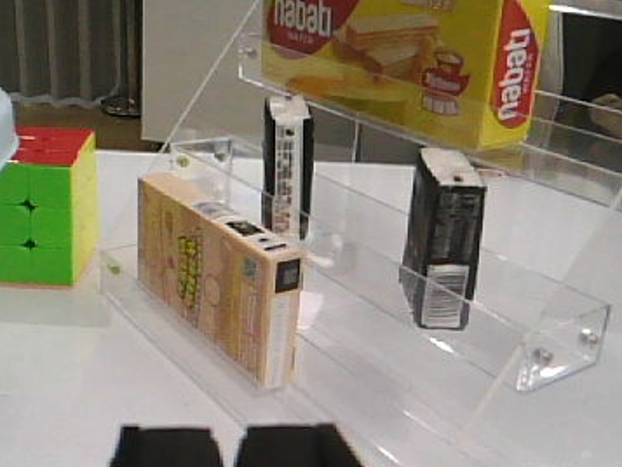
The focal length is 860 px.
The surface at [223, 321] sits deeper in the scene than the surface at [122, 448], by 15.8 inches.
From the surface at [105, 176] to the surface at [122, 448] it is 29.3 inches.
The z-distance from the camera to the surface at [53, 211] is 22.5 inches.
